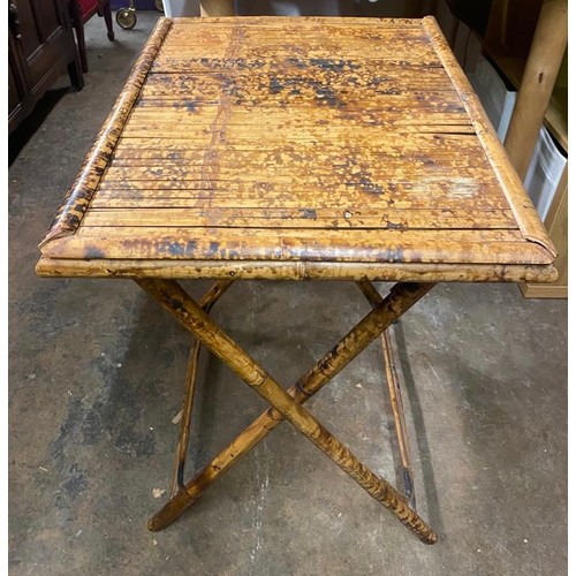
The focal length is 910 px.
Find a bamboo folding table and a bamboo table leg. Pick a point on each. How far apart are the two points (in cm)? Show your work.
Bamboo folding table: pixel (295, 197), depth: about 98.8 cm
Bamboo table leg: pixel (280, 403), depth: about 107.0 cm
Offset in the image plane: about 23.6 cm
Depth offset = 107.0 - 98.8 = 8.2 cm
Distance = sqrt(offset in the image plane^2 + depth offset^2) = sqrt(23.6^2 + 8.2^2) = 25.0 cm
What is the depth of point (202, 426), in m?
1.406
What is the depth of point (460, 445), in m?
1.383
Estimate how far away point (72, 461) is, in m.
1.355
